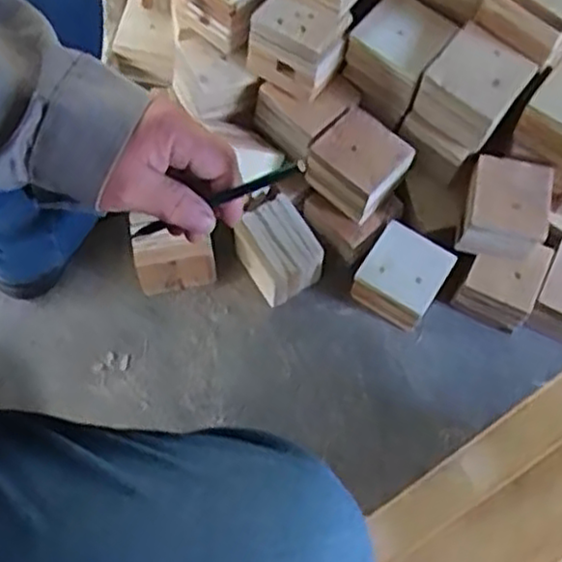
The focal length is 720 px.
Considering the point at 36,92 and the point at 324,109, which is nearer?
the point at 36,92

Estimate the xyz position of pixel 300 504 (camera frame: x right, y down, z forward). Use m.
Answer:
(0.010, 0.113, 0.366)

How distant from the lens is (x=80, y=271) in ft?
3.008

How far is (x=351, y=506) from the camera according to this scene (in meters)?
0.393

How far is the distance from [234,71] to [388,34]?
18.7 cm

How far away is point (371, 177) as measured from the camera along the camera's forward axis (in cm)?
81.3

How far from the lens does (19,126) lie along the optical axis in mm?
425

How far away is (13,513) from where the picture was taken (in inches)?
14.68

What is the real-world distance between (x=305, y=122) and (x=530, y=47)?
0.846ft

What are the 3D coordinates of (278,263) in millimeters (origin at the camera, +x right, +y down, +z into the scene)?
(-3, -21, 840)

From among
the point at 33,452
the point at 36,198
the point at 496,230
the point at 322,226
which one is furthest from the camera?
the point at 322,226

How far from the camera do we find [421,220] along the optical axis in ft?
2.947

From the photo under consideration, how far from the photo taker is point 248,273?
934 millimetres

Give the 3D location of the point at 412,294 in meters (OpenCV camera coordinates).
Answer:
(0.157, 0.015, 0.856)

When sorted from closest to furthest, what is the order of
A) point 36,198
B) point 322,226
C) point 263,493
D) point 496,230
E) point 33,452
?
point 263,493 < point 33,452 < point 36,198 < point 496,230 < point 322,226

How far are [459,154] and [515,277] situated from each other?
163mm

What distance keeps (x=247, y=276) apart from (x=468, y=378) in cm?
30.5

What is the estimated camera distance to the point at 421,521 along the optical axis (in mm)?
583

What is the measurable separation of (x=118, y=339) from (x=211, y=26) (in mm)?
389

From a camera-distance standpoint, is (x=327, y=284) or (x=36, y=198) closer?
(x=36, y=198)

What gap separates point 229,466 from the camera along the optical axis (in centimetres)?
39.0

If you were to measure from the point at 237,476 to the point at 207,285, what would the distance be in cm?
55.4

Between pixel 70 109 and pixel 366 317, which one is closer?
pixel 70 109
